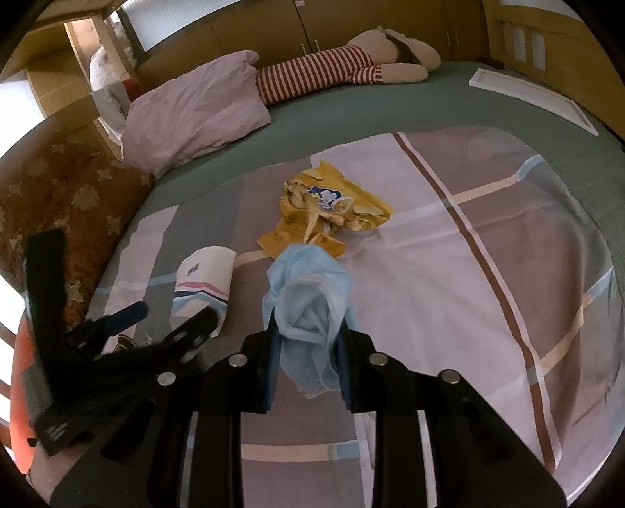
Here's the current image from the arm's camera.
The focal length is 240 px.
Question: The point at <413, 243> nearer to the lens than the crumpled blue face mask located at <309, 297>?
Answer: no

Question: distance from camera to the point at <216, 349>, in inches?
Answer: 8.4 in

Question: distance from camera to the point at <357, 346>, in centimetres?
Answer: 8.7 cm

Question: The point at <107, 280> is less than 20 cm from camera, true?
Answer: no

